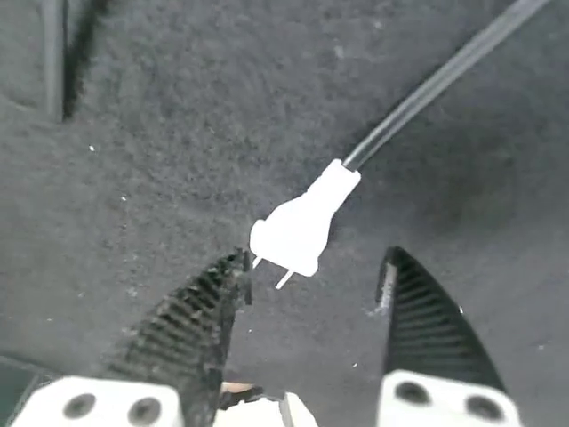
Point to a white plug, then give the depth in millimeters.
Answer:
(299, 234), 129 millimeters

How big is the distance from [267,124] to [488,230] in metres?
0.08

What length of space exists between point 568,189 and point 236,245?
0.10m

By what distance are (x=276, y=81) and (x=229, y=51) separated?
1.4cm

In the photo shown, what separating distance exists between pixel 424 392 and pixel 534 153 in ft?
0.24

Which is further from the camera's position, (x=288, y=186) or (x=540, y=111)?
(x=288, y=186)

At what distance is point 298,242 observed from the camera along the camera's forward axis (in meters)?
0.13

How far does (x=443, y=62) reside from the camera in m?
0.10

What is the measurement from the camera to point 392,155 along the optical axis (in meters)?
0.11

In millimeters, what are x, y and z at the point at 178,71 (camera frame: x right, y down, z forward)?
(-26, -35, 105)

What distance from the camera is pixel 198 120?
4.47 inches

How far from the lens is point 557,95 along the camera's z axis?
99mm

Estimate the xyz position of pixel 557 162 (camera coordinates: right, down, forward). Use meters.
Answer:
(0.076, -0.012, 0.111)

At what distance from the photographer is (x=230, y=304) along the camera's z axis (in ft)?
0.36

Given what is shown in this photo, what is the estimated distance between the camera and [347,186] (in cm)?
12.1

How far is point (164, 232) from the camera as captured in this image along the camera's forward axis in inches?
5.66

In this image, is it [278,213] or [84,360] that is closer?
[278,213]
